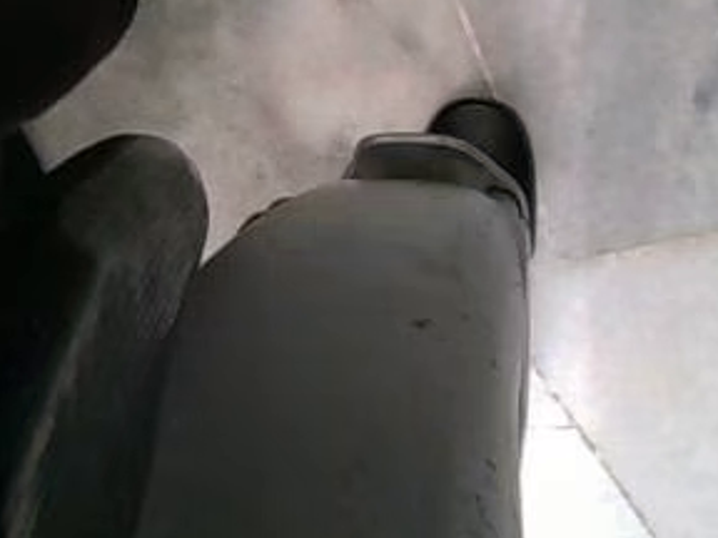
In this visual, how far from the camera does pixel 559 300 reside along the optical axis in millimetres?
592

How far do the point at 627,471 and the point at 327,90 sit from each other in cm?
28.3

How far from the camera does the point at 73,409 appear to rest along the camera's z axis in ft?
0.217

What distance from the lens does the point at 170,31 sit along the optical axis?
1.947 ft

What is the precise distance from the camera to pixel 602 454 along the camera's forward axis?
61.2 cm

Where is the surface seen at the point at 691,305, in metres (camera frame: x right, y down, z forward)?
(0.187, 0.019, 0.578)

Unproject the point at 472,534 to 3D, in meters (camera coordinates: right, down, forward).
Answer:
(0.013, 0.029, 0.119)

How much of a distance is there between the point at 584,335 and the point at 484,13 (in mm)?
194

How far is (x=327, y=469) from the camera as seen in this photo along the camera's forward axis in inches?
4.60

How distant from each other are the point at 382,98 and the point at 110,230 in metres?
0.512

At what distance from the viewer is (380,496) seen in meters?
0.115

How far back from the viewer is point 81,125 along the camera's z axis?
0.620 meters

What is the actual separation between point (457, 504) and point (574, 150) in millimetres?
469

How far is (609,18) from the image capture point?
1.788 feet

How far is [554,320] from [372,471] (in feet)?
1.609

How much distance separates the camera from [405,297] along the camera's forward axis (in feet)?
0.509

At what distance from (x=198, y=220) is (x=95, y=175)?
0.018m

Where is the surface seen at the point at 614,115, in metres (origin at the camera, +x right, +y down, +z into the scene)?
(0.143, -0.086, 0.558)
